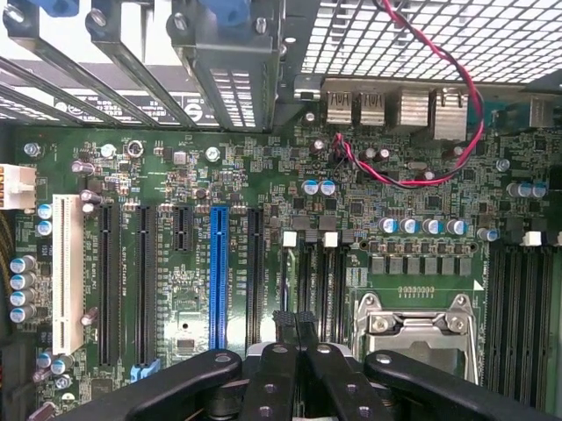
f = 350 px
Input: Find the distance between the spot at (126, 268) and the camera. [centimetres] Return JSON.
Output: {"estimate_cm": 19.6}
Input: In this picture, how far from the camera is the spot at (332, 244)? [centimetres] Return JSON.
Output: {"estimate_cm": 18.2}
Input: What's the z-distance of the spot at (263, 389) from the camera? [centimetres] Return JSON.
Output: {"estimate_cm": 8.2}
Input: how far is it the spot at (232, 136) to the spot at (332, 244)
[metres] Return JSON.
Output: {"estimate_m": 0.083}
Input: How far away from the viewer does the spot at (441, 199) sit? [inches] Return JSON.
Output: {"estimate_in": 8.0}
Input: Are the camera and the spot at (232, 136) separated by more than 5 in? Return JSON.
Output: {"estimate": true}
